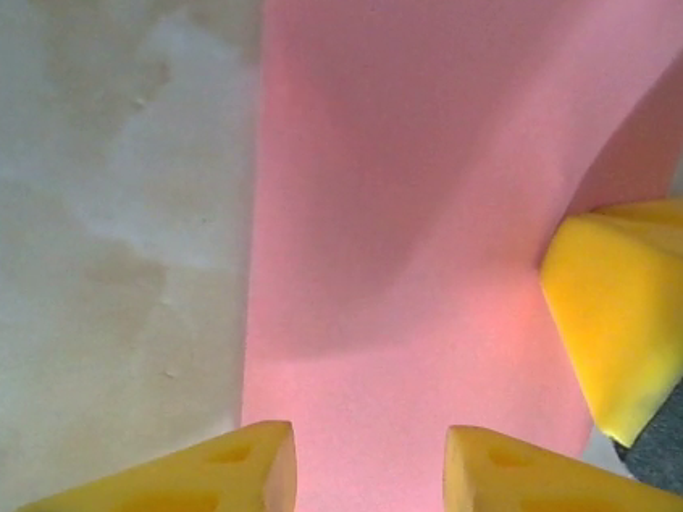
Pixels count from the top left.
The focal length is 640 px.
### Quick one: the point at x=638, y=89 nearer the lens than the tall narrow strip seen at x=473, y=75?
No.

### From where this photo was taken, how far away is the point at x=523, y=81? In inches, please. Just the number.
4.0

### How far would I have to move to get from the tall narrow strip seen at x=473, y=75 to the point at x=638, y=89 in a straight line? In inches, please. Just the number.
1.7

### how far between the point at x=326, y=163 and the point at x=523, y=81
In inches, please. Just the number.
1.5

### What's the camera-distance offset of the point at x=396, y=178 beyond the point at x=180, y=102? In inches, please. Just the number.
0.9

